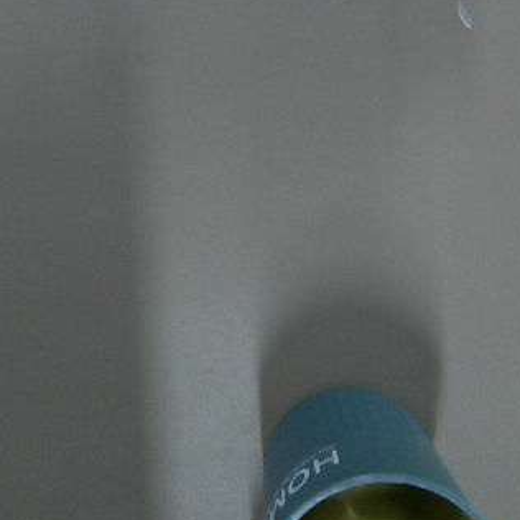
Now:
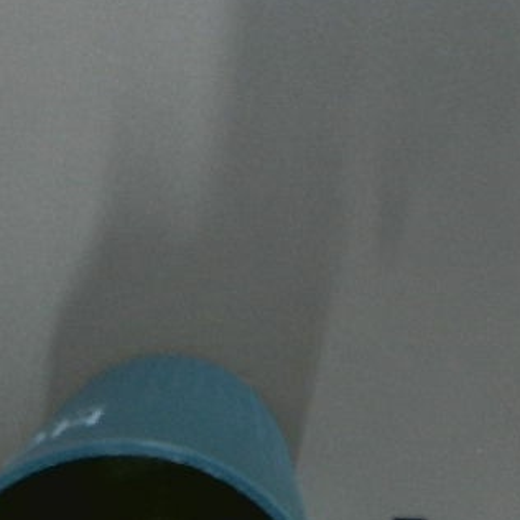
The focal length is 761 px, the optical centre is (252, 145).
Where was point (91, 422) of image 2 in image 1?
[335, 460]
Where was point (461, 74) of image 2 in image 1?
[509, 169]
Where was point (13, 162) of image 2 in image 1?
[212, 278]
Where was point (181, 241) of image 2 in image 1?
[333, 313]
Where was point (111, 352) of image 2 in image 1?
[298, 394]
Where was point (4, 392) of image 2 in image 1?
[233, 430]
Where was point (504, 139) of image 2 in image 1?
out of view
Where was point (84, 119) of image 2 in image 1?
[254, 242]
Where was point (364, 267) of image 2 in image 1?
[459, 312]
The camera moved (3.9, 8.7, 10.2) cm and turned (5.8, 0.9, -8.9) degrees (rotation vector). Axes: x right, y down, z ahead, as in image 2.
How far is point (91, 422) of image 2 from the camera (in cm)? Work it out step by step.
Same point in image 1: (335, 460)
Lens distortion: small
With the camera's turn undone = (335, 460) rotated by (-5.8, -0.9, 8.9) degrees = (269, 563)
Parallax in x = 269 - 91 = 178 px
Pixels from centre = 269 - 252 = 17 px
Depth = (focal length * move right - pixels from centre * move ahead) / parallax = (761 * 3.9 - 17 * 10.2) / 178 = (2967.9 - 173.4) / 178 = 2794.5 / 178 = 15.7 cm
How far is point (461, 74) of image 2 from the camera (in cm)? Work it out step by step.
Same point in image 1: (509, 169)
Lens distortion: small
With the camera's turn undone = (509, 169) rotated by (-5.8, -0.9, 8.9) degrees = (486, 285)
Parallax in y = 285 - 74 = 211 px
Pixels from centre = 285 - 145 = 140 px
Depth = (focal length * move down - pixels from centre * move ahead) / parallax = (761 * 8.7 - 140 * 10.2) / 211 = (6620.7 - 1428) / 211 = 5192.7 / 211 = 24.6 cm
